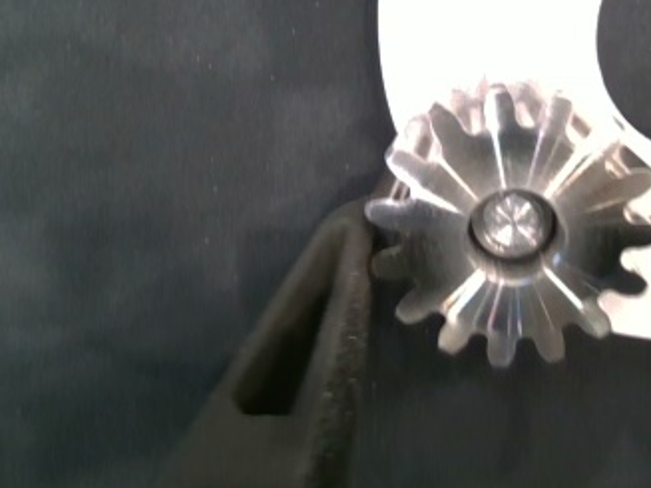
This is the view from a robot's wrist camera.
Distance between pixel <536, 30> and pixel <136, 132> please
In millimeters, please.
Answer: Approximately 89mm.
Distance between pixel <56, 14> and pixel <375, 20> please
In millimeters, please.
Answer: Approximately 67mm.
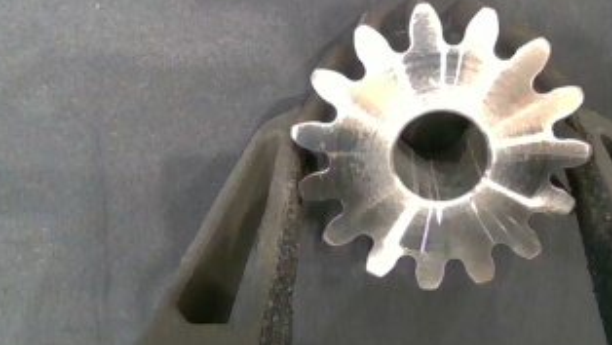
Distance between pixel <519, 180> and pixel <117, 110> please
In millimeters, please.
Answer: Approximately 87mm.
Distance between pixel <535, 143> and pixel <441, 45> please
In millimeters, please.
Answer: Approximately 22mm.
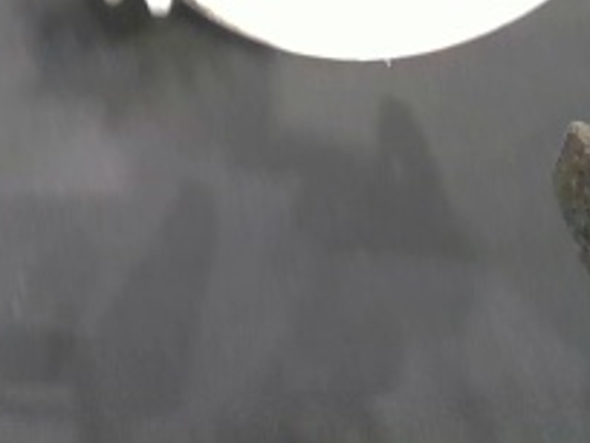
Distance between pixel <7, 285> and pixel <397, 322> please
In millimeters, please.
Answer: Approximately 99mm.
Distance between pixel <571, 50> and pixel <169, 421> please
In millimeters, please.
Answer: Approximately 133mm.
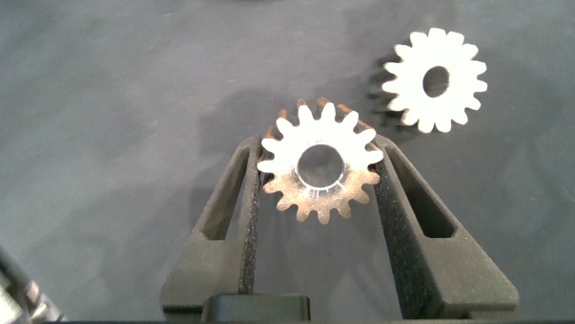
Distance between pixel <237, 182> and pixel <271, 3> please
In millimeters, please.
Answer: Approximately 120mm.
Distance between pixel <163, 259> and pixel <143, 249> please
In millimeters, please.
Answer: Approximately 13mm.
